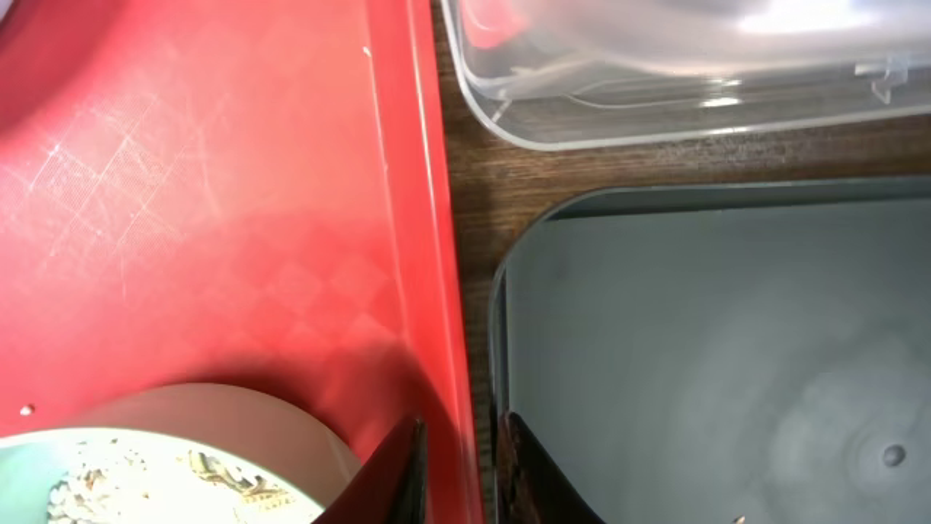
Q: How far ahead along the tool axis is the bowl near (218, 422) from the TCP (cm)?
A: 1.6 cm
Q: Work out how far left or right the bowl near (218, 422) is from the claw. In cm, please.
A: 5.9 cm left
